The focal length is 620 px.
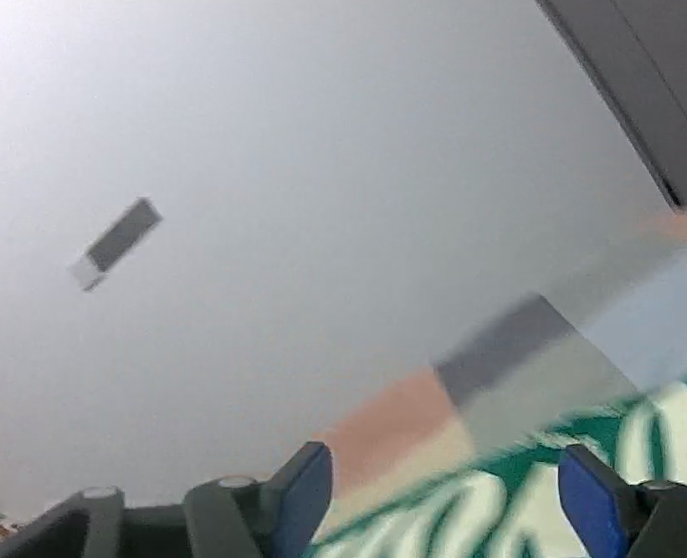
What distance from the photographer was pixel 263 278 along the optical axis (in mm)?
1746

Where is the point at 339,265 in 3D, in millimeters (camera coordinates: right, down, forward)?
(-12, -38, 1720)

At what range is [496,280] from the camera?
5.545 feet

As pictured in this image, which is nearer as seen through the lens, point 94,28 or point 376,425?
point 376,425

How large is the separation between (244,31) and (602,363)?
143.1 centimetres

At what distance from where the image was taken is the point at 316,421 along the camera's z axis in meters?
1.823

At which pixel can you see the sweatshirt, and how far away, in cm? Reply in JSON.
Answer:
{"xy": [517, 527], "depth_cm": 28.7}

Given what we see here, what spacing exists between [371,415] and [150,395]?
1282 mm

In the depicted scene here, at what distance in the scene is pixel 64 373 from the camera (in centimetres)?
182.3

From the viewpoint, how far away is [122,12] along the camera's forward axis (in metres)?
1.612

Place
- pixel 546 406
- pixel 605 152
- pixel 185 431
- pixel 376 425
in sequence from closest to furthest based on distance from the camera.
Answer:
pixel 546 406, pixel 376 425, pixel 605 152, pixel 185 431

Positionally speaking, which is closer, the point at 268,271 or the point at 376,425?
the point at 376,425

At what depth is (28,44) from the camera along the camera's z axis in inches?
64.07

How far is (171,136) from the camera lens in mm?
1687

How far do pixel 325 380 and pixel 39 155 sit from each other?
1.114 m

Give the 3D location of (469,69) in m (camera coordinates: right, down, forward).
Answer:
(0.327, -0.570, 1.574)

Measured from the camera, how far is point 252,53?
1.621m

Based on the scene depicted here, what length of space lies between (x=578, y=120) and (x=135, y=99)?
4.108 ft
